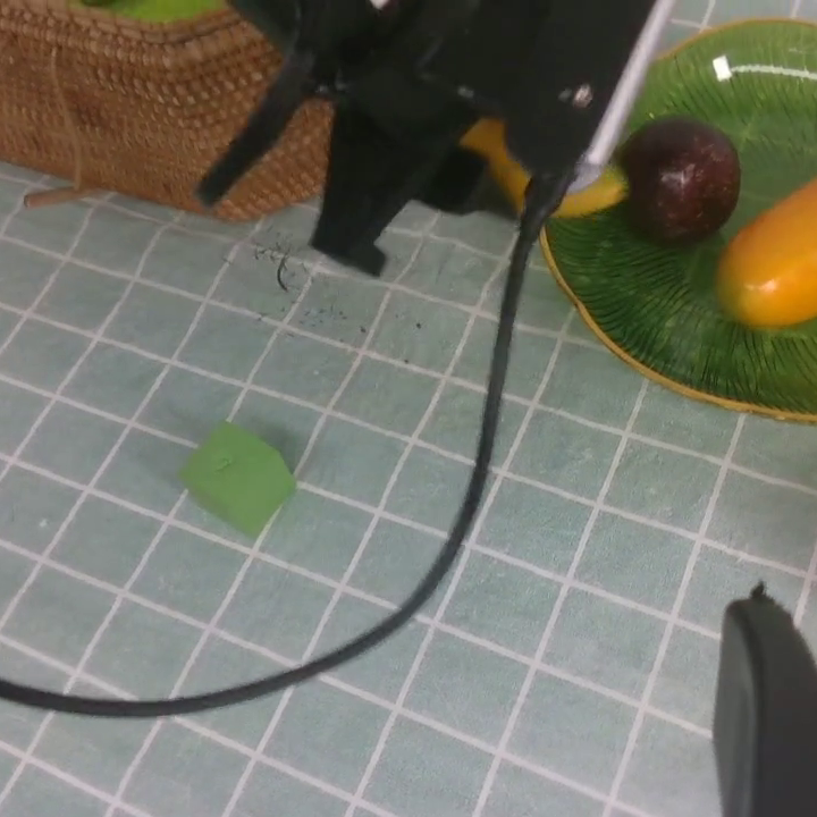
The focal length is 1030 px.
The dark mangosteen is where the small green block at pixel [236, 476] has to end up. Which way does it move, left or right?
right
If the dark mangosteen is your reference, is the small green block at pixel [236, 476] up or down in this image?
down
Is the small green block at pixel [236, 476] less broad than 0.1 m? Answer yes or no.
yes
